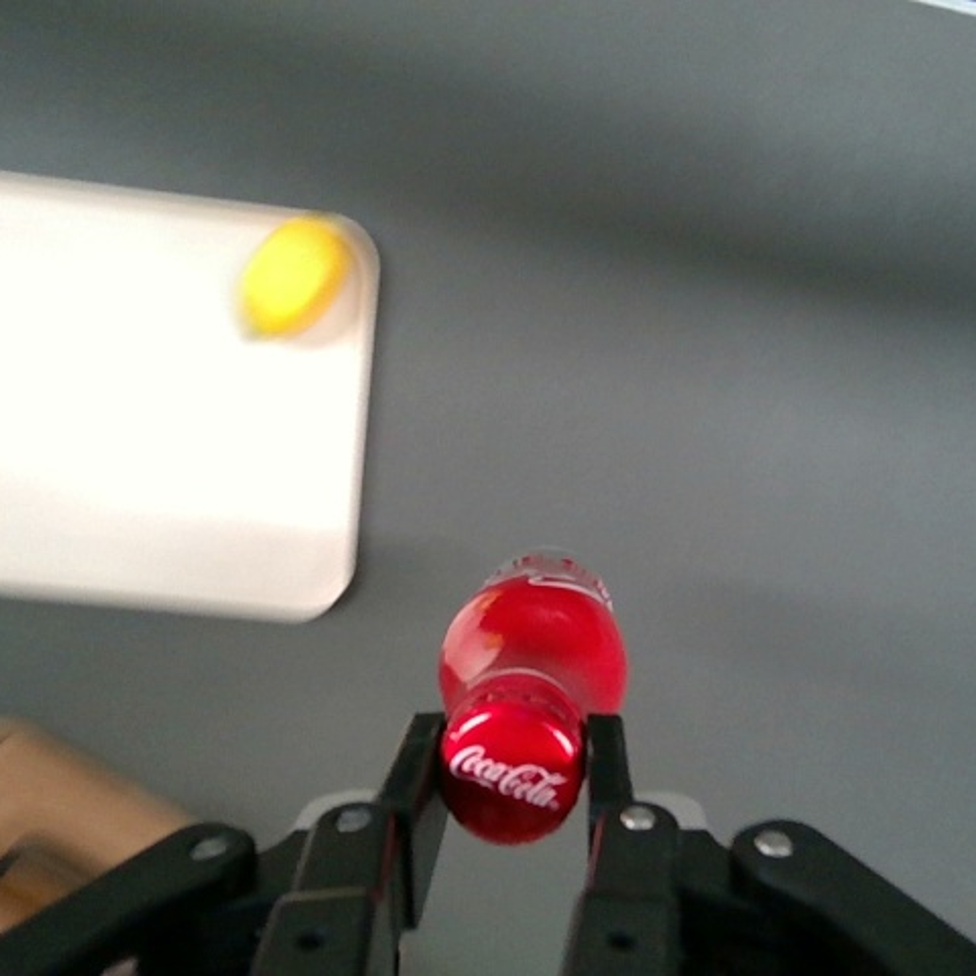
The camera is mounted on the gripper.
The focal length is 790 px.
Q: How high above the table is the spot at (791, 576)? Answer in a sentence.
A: Its height is 0.0 in.
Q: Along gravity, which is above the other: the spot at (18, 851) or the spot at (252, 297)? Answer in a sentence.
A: The spot at (18, 851) is higher.
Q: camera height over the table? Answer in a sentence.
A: It's 21.4 in up.
